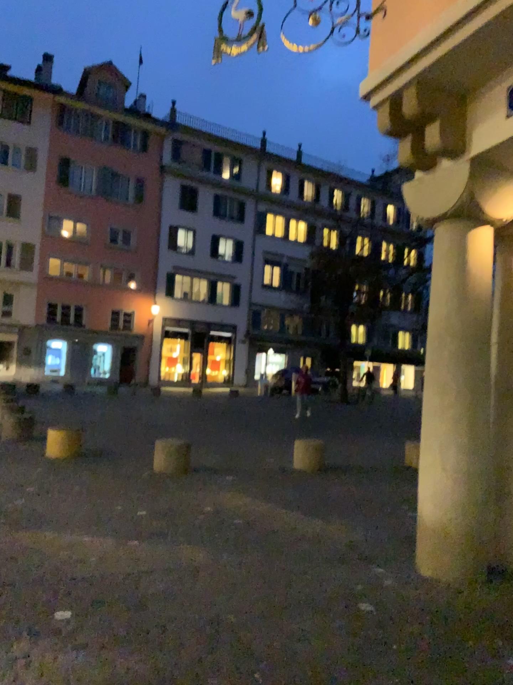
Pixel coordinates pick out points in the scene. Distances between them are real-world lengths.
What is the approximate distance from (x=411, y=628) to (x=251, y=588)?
1.00 m

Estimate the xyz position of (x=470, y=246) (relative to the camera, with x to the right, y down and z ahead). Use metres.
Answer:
(1.64, -0.68, 4.35)

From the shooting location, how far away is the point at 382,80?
165 inches

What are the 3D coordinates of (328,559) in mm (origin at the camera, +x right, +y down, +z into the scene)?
(562, 1721, 4367)

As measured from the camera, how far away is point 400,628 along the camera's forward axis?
3172mm

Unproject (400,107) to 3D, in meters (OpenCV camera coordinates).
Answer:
(1.08, -1.69, 4.23)

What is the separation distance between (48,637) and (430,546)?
2638mm

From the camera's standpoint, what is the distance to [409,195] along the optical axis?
4.54 meters

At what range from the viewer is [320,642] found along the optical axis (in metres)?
2.93

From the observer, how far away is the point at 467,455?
423 cm

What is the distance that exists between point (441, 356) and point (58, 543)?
3240 mm

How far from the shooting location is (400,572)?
4.20m

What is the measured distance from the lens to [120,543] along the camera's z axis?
14.4 ft

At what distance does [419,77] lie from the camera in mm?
3840

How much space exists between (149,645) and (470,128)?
12.4 feet

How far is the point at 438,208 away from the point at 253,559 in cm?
298

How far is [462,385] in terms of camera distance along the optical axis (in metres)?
4.29
